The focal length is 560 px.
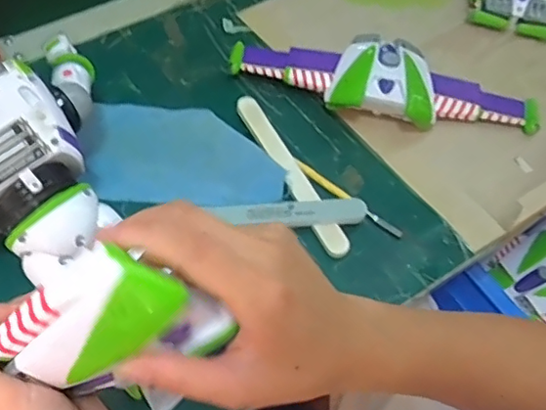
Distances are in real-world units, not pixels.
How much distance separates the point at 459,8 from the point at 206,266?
554mm

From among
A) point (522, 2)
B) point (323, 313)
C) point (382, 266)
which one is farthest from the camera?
point (522, 2)

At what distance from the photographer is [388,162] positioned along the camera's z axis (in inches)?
20.72

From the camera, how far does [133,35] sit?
0.578 metres

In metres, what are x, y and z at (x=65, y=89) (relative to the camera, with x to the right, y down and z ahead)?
(-0.166, -0.092, 0.435)

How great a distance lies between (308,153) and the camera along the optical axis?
0.522 meters

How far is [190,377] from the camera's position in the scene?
233mm

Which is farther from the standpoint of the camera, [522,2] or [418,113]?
[522,2]

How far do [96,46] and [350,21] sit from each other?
0.270 meters

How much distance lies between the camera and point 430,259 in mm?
474

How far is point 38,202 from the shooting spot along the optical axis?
0.387 meters

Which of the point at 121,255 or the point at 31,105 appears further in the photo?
the point at 31,105

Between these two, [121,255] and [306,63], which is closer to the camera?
[121,255]

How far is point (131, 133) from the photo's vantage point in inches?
19.93

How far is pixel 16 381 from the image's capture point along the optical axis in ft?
0.769

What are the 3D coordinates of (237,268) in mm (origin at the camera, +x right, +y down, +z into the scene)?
(-15, 26, 224)

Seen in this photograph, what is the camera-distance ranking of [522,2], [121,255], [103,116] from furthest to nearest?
1. [522,2]
2. [103,116]
3. [121,255]

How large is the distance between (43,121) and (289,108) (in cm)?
24.1

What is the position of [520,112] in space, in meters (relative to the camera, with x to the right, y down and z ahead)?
(0.227, -0.085, 0.553)

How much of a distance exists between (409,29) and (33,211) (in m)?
0.448

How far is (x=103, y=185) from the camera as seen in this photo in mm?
470

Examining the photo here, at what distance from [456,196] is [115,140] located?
12.03 inches

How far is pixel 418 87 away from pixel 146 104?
254 mm
